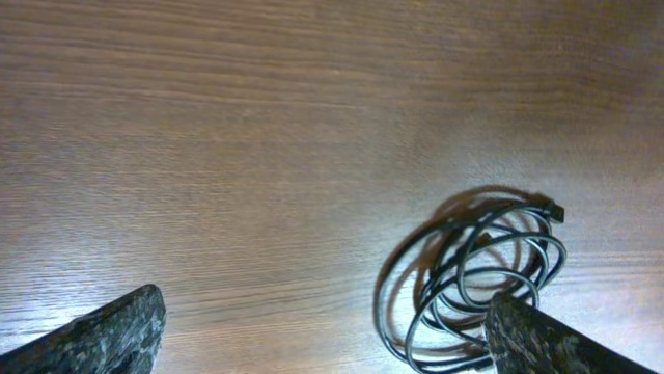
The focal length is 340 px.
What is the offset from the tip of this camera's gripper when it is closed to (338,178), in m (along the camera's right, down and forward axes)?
(0.005, -0.041, 0.144)

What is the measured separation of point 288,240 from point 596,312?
0.343m

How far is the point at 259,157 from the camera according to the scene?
22.3 cm

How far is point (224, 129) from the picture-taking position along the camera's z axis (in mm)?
212

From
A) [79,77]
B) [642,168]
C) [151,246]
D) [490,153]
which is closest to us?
[79,77]

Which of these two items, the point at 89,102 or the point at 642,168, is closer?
the point at 89,102

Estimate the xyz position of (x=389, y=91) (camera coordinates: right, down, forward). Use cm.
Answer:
(3.7, -6.4, 22.4)

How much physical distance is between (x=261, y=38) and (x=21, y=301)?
237 mm

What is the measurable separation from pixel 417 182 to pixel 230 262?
150mm

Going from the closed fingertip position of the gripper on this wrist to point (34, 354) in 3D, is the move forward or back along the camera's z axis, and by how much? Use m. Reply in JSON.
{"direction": "back", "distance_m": 0.038}

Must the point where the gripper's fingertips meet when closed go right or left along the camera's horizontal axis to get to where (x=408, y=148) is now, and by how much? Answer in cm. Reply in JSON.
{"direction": "right", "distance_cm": 5.4}

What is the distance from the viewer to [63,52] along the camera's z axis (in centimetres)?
18.0

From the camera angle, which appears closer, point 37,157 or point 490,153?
point 37,157

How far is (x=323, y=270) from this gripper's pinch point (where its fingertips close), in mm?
173

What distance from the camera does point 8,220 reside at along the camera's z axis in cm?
20.6

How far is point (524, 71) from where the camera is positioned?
0.238 m

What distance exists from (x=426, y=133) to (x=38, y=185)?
9.88 inches

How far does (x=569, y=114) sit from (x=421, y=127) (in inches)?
4.85

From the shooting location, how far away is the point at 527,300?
323 mm

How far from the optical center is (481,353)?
13.35 inches

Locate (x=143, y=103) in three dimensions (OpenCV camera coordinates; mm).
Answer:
(-112, -50, 197)

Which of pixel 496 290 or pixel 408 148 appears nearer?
pixel 408 148

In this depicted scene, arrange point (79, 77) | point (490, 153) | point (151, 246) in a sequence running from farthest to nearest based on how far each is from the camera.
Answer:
point (490, 153), point (151, 246), point (79, 77)

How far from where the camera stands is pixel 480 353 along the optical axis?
1.112 ft

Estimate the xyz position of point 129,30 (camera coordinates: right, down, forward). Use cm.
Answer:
(-11.2, -8.6, 18.3)

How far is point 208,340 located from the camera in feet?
0.877
